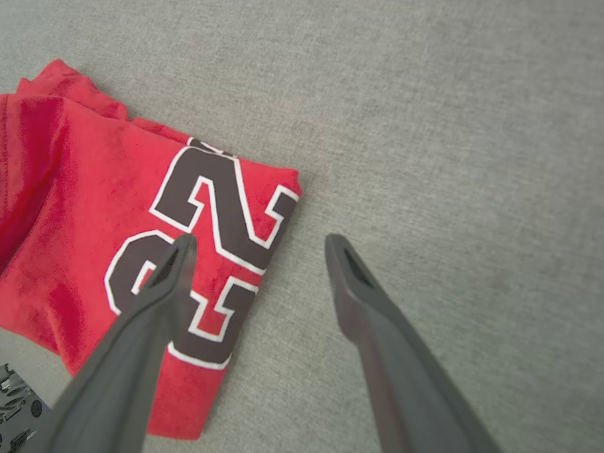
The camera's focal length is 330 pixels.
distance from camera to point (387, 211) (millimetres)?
154 millimetres.
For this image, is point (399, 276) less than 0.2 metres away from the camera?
Yes.
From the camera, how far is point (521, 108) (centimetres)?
15.0 centimetres.
